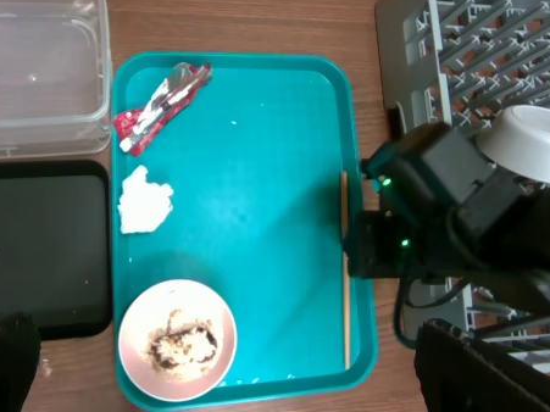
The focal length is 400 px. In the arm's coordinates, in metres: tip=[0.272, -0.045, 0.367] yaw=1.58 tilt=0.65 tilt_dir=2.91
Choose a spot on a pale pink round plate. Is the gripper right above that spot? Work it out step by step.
Pale pink round plate: pixel (172, 295)
Spot straight below the gripper: (172, 280)
Offset right in the picture ≈ 0.002 m
Offset up in the picture ≈ -0.017 m
Picture right, in the arm's axes = (cos(yaw), sin(yaw)) = (cos(1.58), sin(1.58)) = (-0.009, 1.000)
Picture up, in the arm's axes = (-sin(yaw), cos(yaw)) = (-1.000, -0.009)
Move = offset right × picture right + offset up × picture up = 0.002 × (-0.009, 1.000) + (-0.017) × (-1.000, -0.009) = (0.017, 0.002) m
Target = tip + move = (0.272, -0.045) + (0.017, 0.002) = (0.289, -0.043) m
Distance to move = √(0.017² + 0.002²) = 0.017 m
Lined up (within 0.02 m)? 0.017 < 0.02, so yes
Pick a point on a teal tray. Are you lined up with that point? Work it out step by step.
Teal tray: pixel (250, 154)
Spot straight below the gripper: (172, 280)
Offset right in the picture ≈ 0.094 m
Offset up in the picture ≈ 0.153 m
Picture right, in the arm's axes = (cos(yaw), sin(yaw)) = (cos(1.58), sin(1.58)) = (-0.009, 1.000)
Picture up, in the arm's axes = (-sin(yaw), cos(yaw)) = (-1.000, -0.009)
Move = offset right × picture right + offset up × picture up = 0.094 × (-0.009, 1.000) + 0.153 × (-1.000, -0.009) = (-0.154, 0.093) m
Target = tip + move = (0.272, -0.045) + (-0.154, 0.093) = (0.118, 0.048) m
Distance to move = √((-0.154)² + 0.093²) = 0.180 m
Lined up (within 0.02 m)? 0.180 ≥ 0.02, so no
